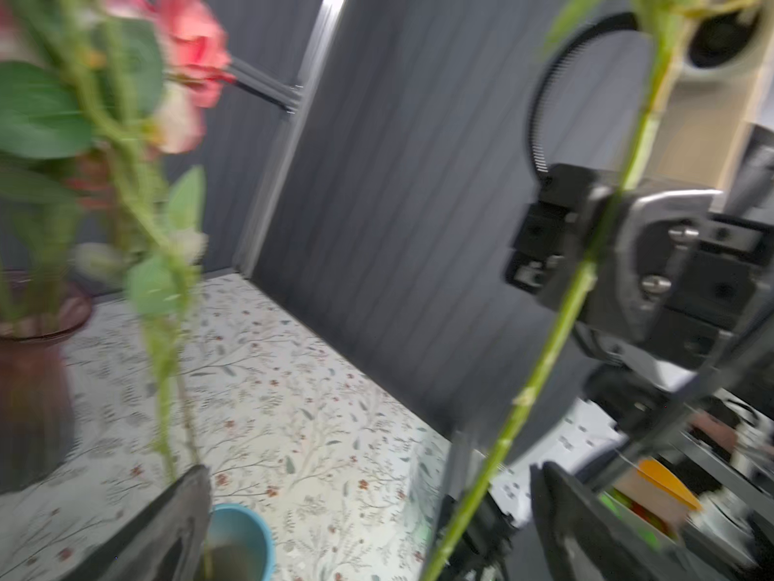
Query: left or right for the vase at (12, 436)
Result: Left.
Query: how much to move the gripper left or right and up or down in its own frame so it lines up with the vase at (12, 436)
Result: Left 35.8 cm; down 17.8 cm.
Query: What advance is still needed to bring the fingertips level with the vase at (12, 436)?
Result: 16.9 cm.
